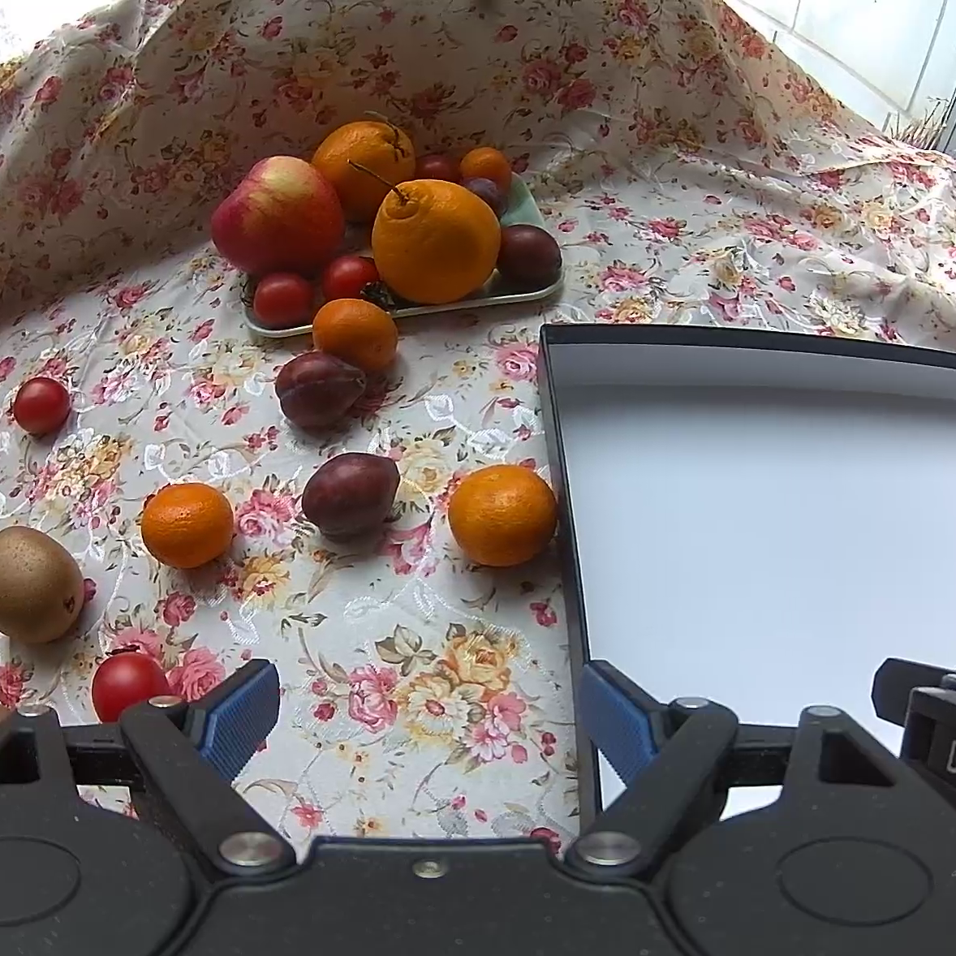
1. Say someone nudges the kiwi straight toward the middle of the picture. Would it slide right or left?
right
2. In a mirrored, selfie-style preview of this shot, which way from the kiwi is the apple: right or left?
left
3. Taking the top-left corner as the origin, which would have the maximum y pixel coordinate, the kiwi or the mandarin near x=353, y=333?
the kiwi
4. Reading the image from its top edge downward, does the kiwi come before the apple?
no
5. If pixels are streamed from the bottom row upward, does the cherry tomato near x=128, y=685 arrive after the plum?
no
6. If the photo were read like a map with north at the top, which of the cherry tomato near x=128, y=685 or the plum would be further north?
the plum
